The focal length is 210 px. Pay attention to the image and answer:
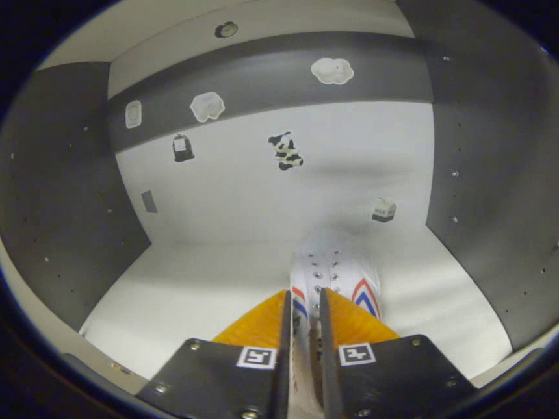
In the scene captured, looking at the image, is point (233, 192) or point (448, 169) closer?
point (448, 169)

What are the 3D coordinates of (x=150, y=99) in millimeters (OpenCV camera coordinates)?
(-199, -181, 227)

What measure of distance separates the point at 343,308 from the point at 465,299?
0.162m

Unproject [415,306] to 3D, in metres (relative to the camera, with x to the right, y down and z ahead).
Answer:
(0.133, 0.114, 0.155)

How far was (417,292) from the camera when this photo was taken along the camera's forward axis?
172mm

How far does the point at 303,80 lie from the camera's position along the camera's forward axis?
0.202 metres

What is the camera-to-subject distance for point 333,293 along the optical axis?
0.135 metres

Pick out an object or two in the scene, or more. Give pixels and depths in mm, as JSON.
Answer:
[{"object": "shelved shoe", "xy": [333, 278], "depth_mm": 176}]

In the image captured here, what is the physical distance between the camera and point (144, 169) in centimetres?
28.6

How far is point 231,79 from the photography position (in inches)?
8.23

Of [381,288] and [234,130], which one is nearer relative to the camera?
[381,288]

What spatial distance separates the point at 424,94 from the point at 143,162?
1.395ft

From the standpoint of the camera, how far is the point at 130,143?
0.866 feet

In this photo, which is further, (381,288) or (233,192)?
(233,192)

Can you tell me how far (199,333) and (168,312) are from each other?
59 mm

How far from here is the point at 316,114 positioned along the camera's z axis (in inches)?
8.75

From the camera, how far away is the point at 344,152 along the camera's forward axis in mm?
241

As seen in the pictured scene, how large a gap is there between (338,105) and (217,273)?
0.954 feet
